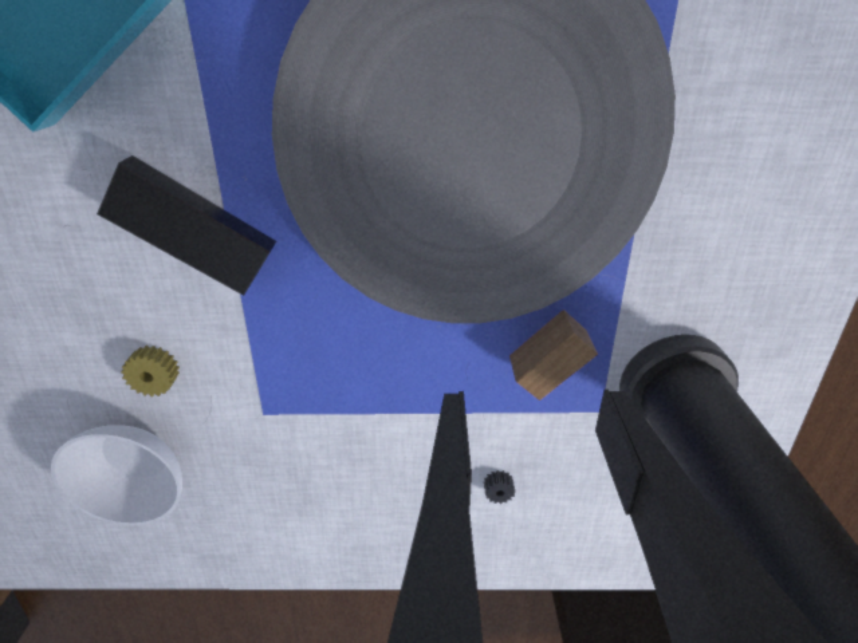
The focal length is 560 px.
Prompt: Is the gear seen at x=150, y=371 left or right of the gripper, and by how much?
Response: Approximately 0.239 m to the left.

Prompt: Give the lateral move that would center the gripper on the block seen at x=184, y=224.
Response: Best guess: 0.183 m to the left.

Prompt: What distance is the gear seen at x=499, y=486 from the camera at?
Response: 0.513 m from the camera.

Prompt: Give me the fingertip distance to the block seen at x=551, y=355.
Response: Roughly 0.297 m.

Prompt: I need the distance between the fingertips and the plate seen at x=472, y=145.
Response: Something like 0.282 m.

